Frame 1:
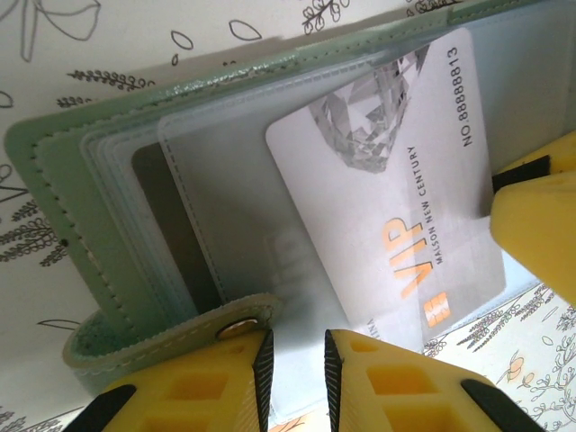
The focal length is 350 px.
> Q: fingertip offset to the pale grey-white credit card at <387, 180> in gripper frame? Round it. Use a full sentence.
To bring the fingertips to the pale grey-white credit card at <387, 180>, the gripper must move 2 cm to the right, 4 cm up and 2 cm forward.
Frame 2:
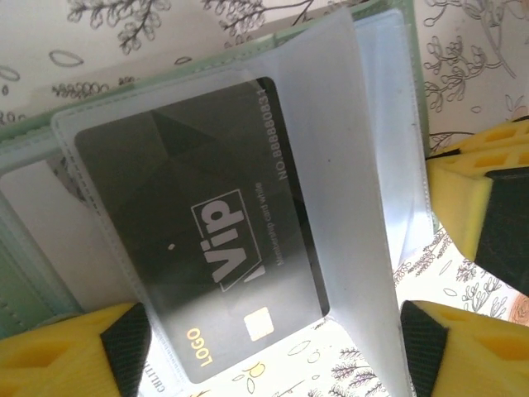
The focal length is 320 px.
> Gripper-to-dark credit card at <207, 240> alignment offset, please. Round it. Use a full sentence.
In the wrist camera view, aligning the jaws with the dark credit card at <207, 240> takes a move of 2 cm to the left and 2 cm up.
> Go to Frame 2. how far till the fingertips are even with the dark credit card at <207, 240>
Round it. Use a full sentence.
For the fingertips to be even with the dark credit card at <207, 240>, the arm must advance 1 cm.
